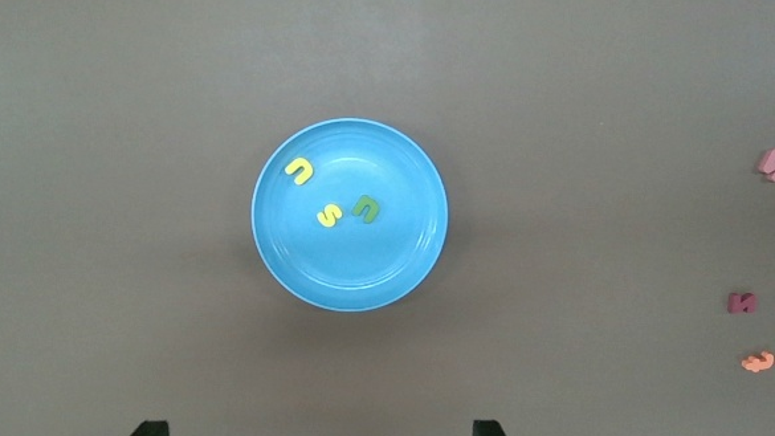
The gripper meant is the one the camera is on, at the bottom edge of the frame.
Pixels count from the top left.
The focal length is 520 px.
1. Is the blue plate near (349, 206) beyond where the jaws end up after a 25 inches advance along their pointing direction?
No
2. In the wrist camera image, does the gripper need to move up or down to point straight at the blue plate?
Go up to aim at the blue plate.
